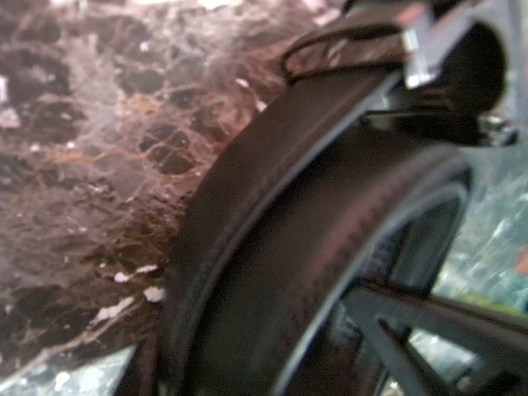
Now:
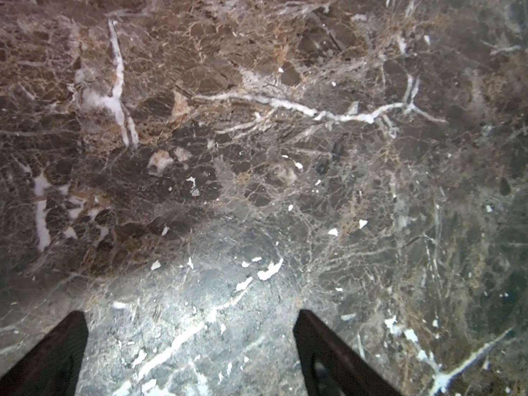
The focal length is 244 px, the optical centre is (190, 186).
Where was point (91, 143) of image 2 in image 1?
out of view
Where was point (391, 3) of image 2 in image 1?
out of view
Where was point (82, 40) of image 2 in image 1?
out of view
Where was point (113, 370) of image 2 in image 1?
out of view
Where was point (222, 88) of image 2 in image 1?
out of view
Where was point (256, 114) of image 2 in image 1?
out of view
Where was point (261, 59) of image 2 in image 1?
out of view
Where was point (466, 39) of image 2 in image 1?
out of view
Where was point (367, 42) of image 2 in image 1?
out of view
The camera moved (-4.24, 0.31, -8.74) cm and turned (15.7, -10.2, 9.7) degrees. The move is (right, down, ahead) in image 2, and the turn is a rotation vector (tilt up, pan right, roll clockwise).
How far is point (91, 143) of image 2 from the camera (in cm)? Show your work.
Match in image 1: out of view, so can't triangulate
Estimated depth: about 13.9 cm
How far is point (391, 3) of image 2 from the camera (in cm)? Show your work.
Match in image 1: out of view, so can't triangulate
Estimated depth: about 20.2 cm
